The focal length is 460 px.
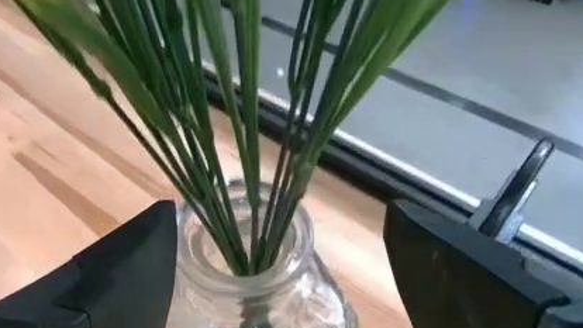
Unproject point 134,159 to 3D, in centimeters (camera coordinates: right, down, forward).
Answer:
(-11.9, -0.3, 33.5)

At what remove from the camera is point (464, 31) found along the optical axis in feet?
7.190

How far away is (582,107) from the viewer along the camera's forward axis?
1.843 metres

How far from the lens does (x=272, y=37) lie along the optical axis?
6.837 feet

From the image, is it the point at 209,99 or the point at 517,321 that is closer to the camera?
the point at 517,321

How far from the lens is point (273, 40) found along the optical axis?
2.064 m

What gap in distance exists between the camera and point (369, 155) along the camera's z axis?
336 millimetres

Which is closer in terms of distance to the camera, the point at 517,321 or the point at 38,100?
the point at 517,321

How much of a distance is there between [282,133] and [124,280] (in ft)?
0.962

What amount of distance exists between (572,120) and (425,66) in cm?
56.8

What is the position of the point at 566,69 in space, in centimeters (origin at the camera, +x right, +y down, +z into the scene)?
(115.3, -40.0, 201.1)

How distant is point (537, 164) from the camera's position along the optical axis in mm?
293

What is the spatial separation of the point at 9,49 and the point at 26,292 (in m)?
0.457

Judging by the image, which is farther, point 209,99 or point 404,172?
point 209,99

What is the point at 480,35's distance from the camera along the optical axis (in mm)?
2168

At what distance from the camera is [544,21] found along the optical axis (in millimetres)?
2284

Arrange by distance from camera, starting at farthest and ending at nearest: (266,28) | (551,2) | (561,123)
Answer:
(551,2) → (266,28) → (561,123)

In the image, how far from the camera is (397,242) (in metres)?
0.102

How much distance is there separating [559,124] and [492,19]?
2.522 ft

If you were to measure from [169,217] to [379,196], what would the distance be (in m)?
0.251

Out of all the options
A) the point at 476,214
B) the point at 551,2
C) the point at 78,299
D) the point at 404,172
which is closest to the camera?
the point at 78,299

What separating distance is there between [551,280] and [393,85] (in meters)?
1.868

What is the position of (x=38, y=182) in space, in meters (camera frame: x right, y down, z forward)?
(-0.183, 0.014, 0.314)
